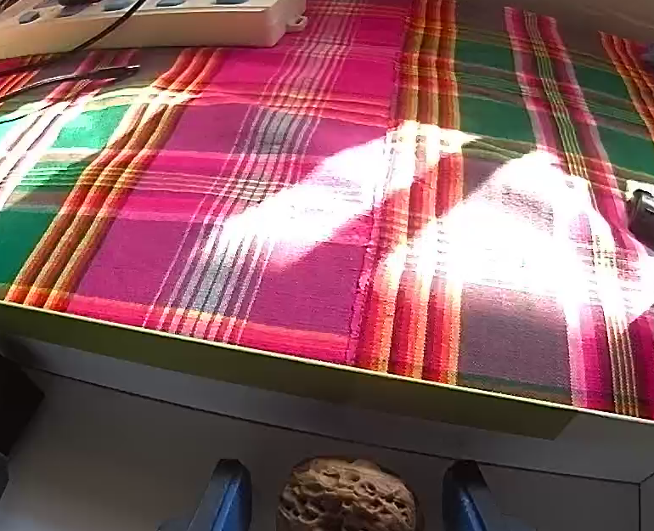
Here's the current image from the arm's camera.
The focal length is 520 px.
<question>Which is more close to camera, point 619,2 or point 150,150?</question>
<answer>point 150,150</answer>
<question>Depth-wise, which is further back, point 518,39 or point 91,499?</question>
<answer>point 518,39</answer>
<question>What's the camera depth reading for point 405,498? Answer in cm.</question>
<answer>9.8</answer>
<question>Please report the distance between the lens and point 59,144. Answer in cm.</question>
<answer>23.0</answer>
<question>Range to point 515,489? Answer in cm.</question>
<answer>11.8</answer>
